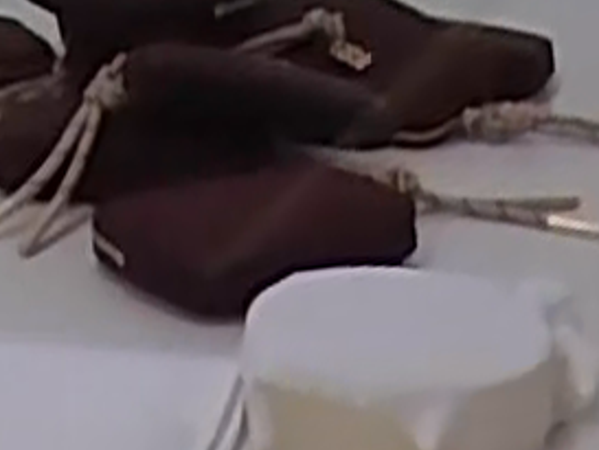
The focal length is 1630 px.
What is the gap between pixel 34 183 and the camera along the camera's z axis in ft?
2.21

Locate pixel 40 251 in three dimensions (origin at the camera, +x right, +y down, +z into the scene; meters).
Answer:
(-0.106, 0.011, 0.675)

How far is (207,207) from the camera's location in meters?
0.67

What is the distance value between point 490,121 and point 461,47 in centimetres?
9.8

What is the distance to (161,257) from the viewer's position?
66.6 cm

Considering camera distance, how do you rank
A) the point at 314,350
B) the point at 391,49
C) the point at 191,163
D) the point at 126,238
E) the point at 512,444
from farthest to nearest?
the point at 391,49 → the point at 191,163 → the point at 126,238 → the point at 314,350 → the point at 512,444

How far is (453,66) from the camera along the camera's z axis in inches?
36.19

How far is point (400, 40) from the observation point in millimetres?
885

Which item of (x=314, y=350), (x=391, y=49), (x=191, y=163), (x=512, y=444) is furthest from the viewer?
(x=391, y=49)

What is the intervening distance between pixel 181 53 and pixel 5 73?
0.422ft

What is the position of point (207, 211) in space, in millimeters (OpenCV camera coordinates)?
(-37, -5, 665)

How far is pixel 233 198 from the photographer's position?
2.185 ft

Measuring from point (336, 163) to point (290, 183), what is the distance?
26 mm

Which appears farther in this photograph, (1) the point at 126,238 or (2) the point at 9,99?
(2) the point at 9,99

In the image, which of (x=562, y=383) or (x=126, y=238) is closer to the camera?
(x=562, y=383)

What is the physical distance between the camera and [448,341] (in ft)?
1.98

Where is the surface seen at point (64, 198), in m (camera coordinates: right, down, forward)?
(-0.097, -0.011, 0.682)

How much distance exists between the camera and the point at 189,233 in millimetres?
666

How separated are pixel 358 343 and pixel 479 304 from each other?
1.96 inches

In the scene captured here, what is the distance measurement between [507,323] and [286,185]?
112mm

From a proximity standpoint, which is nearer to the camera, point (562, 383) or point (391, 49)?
point (562, 383)

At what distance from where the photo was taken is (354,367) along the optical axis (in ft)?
1.94

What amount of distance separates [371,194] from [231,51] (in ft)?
0.43
